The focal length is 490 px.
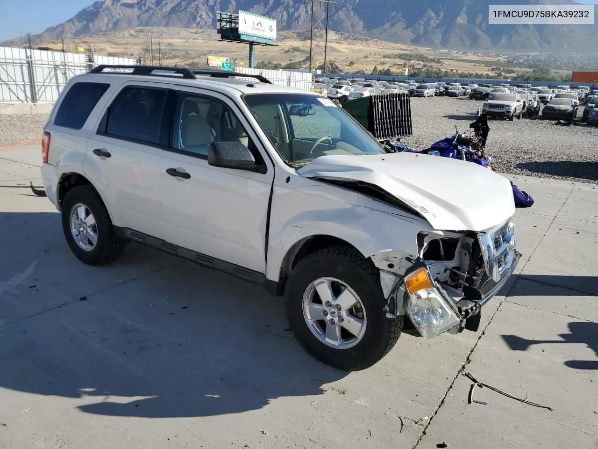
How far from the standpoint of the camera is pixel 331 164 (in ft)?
11.6

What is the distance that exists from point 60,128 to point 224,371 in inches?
131

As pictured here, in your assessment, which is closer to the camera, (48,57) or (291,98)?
(291,98)

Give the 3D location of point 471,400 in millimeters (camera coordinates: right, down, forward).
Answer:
(1174, 1196, 3359)

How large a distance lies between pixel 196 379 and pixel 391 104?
7.98 m

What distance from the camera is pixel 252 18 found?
50.8 metres

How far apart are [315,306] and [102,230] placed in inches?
102

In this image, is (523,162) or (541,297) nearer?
(541,297)

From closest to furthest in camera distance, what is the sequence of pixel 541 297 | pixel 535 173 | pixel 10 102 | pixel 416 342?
pixel 416 342 < pixel 541 297 < pixel 535 173 < pixel 10 102

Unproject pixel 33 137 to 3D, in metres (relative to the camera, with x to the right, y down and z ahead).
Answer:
(-7.71, -2.52, 14.34)

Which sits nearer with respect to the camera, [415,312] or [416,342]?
[415,312]

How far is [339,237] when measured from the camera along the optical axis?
3.31 meters

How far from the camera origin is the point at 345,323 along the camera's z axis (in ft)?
11.3

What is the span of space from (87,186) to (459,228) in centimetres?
374

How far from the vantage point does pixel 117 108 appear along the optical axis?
4.80 metres

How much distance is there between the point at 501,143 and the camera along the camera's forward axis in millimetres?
18266

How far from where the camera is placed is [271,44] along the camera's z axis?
177 feet

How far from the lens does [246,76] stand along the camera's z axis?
532cm

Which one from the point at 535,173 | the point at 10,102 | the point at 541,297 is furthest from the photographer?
the point at 10,102

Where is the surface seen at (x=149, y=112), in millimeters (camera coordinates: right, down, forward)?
(-1379, -1030, 4547)

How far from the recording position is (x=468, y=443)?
2961 mm

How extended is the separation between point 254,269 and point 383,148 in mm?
1817

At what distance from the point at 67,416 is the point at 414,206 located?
2.51 m
